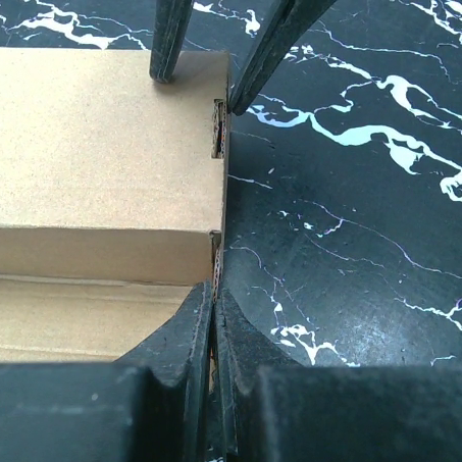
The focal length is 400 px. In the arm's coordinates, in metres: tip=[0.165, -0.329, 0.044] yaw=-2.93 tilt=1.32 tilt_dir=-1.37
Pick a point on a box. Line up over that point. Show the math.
Box: at (63, 178)
Where the gripper would land: (212, 320)
Gap right in the picture ≈ -0.056 m
Gap up in the picture ≈ 0.039 m
Picture right, in the arm's axes = (cos(yaw), sin(yaw)) = (cos(-2.93), sin(-2.93)) = (-0.978, -0.210)
Picture up, in the arm's axes = (-sin(yaw), cos(yaw)) = (0.210, -0.978)
Move = gap right · picture right + gap up · picture up = -0.056 · (-0.978, -0.210) + 0.039 · (0.210, -0.978) = (0.063, -0.026) m
Goal = tip + move = (0.165, -0.329) + (0.063, -0.026) = (0.228, -0.355) m
Length of the move = √(0.063² + (-0.026)²) = 0.068 m
Already lined up (within 0.02 m)? 0.068 ≥ 0.02, so no
